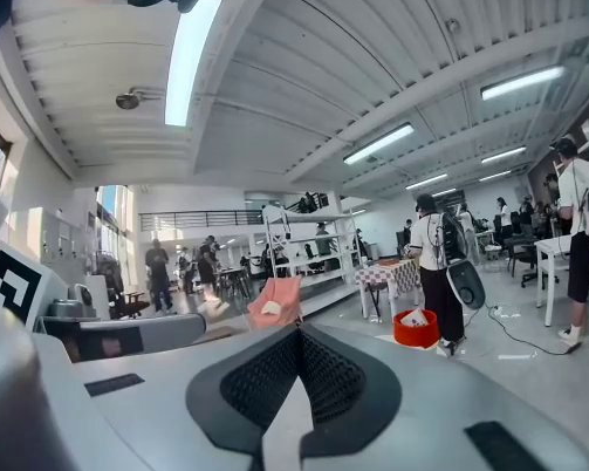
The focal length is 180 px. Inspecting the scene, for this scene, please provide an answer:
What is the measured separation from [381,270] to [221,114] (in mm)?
2687

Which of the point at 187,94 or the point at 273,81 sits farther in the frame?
the point at 273,81

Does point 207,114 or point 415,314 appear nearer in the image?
point 415,314

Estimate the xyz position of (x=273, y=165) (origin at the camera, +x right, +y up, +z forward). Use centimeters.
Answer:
(-39.2, 127.7, 308.4)

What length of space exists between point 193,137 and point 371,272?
9.037 feet

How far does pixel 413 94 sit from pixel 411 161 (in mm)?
1998

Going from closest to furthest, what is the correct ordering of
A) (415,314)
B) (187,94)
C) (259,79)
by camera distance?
(415,314)
(187,94)
(259,79)

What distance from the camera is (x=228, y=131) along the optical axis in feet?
6.507

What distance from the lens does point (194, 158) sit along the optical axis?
6.806 ft

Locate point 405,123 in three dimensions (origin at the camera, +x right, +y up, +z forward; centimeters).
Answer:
(136.6, 139.3, 172.4)

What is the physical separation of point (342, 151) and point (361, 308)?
2.777 meters

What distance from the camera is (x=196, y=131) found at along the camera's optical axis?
1605 mm

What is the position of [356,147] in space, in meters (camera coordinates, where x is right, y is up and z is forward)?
(1.078, 1.555, 2.776)

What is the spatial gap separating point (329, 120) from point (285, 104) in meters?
0.672

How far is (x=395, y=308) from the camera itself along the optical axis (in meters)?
1.940

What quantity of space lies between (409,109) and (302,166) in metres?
1.948

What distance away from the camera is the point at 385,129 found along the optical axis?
7.557ft

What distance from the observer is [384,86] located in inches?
58.16

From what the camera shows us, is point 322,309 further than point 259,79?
Yes

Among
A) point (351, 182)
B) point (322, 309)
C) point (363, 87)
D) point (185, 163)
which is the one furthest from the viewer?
point (351, 182)

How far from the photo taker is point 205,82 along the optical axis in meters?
1.115

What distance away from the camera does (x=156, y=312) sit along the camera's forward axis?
9.587 ft

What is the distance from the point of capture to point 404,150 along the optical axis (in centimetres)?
296.0
